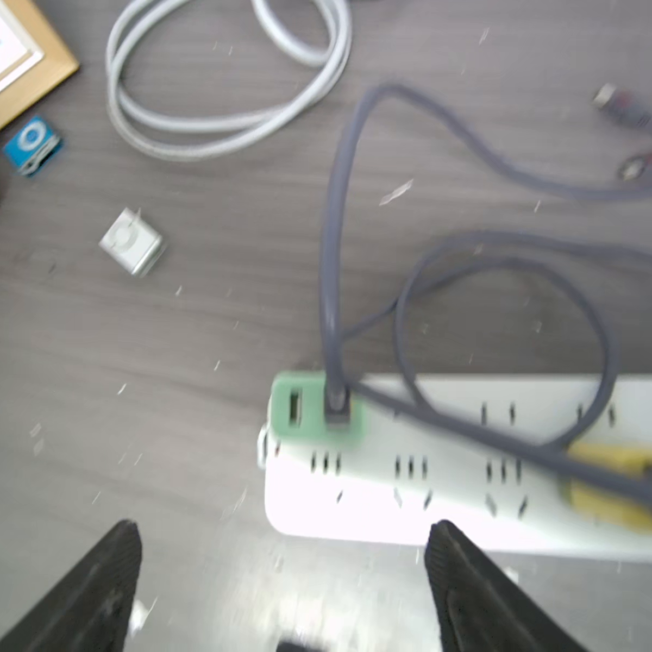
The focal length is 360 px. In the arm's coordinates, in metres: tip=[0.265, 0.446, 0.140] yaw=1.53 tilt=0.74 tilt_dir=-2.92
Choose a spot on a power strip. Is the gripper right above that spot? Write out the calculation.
Power strip: pixel (352, 507)
Going straight down, the gripper lands at: (334, 486)
Gap right in the image ≈ 0.008 m
Gap up in the image ≈ -0.010 m
Image right, in the arm's axes = (cos(yaw), sin(yaw)) = (cos(1.53), sin(1.53)) = (0.041, 0.999)
Image up, in the arm's axes = (-sin(yaw), cos(yaw)) = (-0.999, 0.041)
Move = gap right · image right + gap up · image up = 0.008 · (0.041, 0.999) + (-0.010) · (-0.999, 0.041) = (0.010, 0.008) m
New position = tip + move = (0.265, 0.446) + (0.010, 0.008) = (0.275, 0.454) m
Length of the move = √(0.010² + 0.008²) = 0.013 m
Lined up (within 0.02 m)? 0.013 < 0.02, so yes
